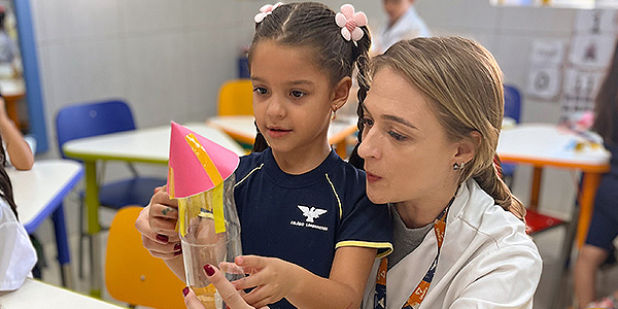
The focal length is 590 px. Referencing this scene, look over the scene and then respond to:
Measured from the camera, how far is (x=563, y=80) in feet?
13.0

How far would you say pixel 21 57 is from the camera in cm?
322

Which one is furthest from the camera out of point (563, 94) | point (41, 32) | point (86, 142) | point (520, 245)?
point (563, 94)

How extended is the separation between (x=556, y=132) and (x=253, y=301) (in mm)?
2708

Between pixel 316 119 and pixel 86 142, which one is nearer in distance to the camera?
pixel 316 119

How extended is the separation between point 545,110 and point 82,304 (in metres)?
3.62

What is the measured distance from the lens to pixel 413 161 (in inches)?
37.4

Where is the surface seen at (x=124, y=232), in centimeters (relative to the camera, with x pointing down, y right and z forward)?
(21, -51, 160)

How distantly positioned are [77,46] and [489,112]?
3.23 meters

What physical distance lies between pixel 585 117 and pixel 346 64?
2.57 meters

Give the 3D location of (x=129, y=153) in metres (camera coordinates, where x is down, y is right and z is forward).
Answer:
(0.00, -0.81, 2.63)

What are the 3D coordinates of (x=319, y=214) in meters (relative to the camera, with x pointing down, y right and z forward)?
(0.11, 0.02, 1.04)

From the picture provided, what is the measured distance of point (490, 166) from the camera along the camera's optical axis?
106cm

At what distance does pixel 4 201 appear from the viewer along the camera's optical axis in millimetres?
1285

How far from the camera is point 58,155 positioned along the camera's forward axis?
3.60 meters

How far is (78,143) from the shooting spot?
279 centimetres

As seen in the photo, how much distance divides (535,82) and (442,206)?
131 inches

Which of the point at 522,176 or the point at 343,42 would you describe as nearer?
the point at 343,42

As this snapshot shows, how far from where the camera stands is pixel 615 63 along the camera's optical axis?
8.38 ft

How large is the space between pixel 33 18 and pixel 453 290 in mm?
3067

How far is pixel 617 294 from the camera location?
2.39 metres

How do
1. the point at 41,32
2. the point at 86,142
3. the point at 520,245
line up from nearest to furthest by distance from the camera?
the point at 520,245 → the point at 86,142 → the point at 41,32

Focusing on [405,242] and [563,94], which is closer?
[405,242]
